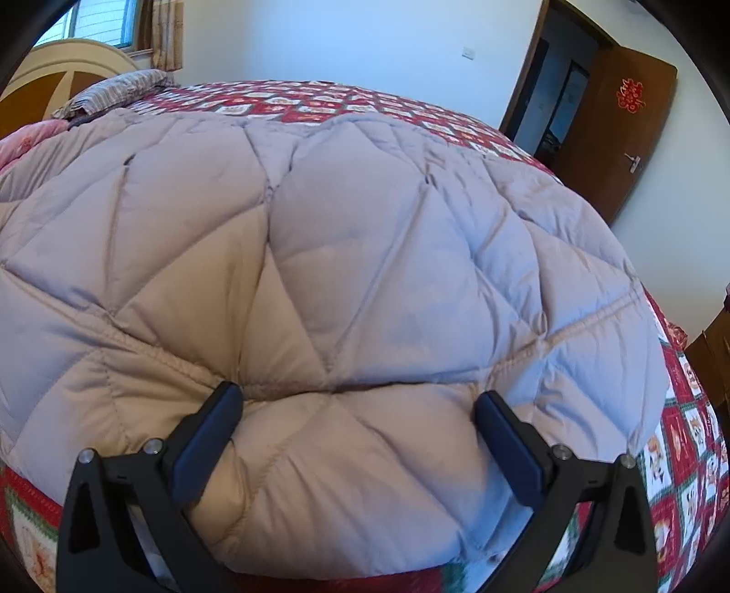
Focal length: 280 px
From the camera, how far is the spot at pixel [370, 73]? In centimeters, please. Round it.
139

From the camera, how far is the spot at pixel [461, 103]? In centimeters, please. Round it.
153

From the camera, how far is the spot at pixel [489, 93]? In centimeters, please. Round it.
143

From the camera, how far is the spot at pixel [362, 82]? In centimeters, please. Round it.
144

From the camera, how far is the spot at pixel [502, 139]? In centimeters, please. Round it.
68

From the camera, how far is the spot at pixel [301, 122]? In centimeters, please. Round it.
36

